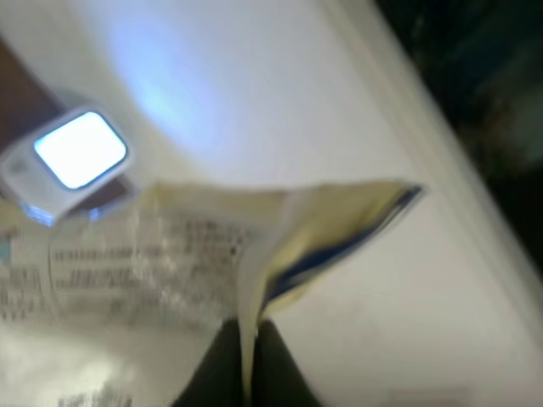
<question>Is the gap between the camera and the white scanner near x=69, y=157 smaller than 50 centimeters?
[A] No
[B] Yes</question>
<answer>[B] Yes</answer>
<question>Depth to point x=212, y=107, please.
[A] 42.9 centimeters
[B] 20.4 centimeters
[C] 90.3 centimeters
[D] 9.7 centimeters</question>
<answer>[A] 42.9 centimeters</answer>
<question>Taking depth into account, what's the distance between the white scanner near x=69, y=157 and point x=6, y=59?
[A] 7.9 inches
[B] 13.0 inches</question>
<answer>[A] 7.9 inches</answer>
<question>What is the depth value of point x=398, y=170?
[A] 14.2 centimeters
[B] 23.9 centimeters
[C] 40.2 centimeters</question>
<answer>[C] 40.2 centimeters</answer>
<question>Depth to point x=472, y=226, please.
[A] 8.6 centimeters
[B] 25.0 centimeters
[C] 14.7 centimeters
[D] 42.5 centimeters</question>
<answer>[D] 42.5 centimeters</answer>
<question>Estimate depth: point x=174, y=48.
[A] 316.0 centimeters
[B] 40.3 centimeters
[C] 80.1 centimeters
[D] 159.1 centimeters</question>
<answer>[B] 40.3 centimeters</answer>
